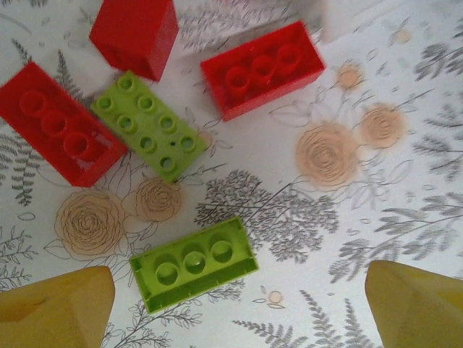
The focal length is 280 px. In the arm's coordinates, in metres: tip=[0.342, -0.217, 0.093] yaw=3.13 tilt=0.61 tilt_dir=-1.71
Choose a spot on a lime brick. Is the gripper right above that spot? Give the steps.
Lime brick: pixel (194, 262)
Spot straight below the gripper: (228, 253)
Gap right in the image ≈ -0.019 m
Gap up in the image ≈ -0.005 m
Image right, in the arm's axes = (cos(yaw), sin(yaw)) = (cos(3.13), sin(3.13)) = (-1.000, 0.012)
Image up, in the arm's axes = (-sin(yaw), cos(yaw)) = (-0.012, -1.000)
Move = gap right * image right + gap up * image up = -0.019 * (-1.000, 0.012) + (-0.005) * (-0.012, -1.000) = (0.019, 0.005) m
Goal = tip + move = (0.342, -0.217) + (0.019, 0.005) = (0.361, -0.212) m
Distance to move = sqrt(0.019^2 + 0.005^2) = 0.01965 m
Lined up (within 0.02 m)? 0.01965 < 0.02, so yes
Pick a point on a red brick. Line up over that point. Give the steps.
Red brick: pixel (134, 32)
Spot straight below the gripper: (228, 253)
Gap right in the image ≈ -0.049 m
Gap up in the image ≈ 0.113 m
Image right, in the arm's axes = (cos(yaw), sin(yaw)) = (cos(3.13), sin(3.13)) = (-1.000, 0.012)
Image up, in the arm's axes = (-sin(yaw), cos(yaw)) = (-0.012, -1.000)
Move = gap right * image right + gap up * image up = -0.049 * (-1.000, 0.012) + 0.113 * (-0.012, -1.000) = (0.048, -0.114) m
Goal = tip + move = (0.342, -0.217) + (0.048, -0.114) = (0.390, -0.331) m
Distance to move = sqrt(0.048^2 + (-0.114)^2) = 0.124 m
Already lined up (within 0.02 m)? 0.124 >= 0.02, so no
